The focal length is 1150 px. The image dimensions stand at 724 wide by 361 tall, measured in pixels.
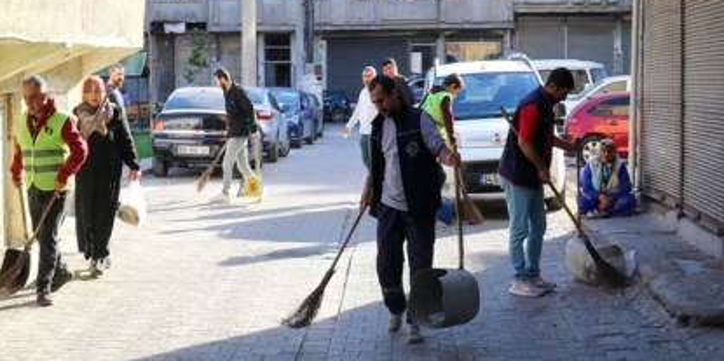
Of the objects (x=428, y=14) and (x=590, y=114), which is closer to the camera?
(x=590, y=114)

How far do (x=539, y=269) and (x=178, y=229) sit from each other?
526cm

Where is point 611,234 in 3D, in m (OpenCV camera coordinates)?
(2.36, 0.51, 10.94)

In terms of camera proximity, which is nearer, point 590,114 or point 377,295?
point 377,295

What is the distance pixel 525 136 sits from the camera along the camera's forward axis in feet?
27.9

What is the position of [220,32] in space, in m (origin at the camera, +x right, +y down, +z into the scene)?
(-6.36, -6.67, 51.64)

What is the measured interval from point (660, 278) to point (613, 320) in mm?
767

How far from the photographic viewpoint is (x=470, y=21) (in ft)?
165

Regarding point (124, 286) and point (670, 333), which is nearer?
point (670, 333)

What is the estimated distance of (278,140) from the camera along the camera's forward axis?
25.2m

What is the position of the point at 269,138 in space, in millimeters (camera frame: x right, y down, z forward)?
(-1957, -887, 24355)

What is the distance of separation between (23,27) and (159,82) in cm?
4340

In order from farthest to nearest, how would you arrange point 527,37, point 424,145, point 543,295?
point 527,37 → point 543,295 → point 424,145

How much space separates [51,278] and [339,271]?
2691mm

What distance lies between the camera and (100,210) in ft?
33.4

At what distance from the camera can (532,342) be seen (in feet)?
24.8

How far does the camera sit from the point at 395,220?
7.58 metres

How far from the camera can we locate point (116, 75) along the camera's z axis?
12.7 meters

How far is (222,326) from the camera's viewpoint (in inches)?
324

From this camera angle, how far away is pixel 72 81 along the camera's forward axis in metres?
13.7

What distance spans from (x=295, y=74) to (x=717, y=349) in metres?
44.4

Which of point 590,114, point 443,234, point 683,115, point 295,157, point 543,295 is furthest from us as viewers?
point 295,157

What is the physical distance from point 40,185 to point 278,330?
2.32 m
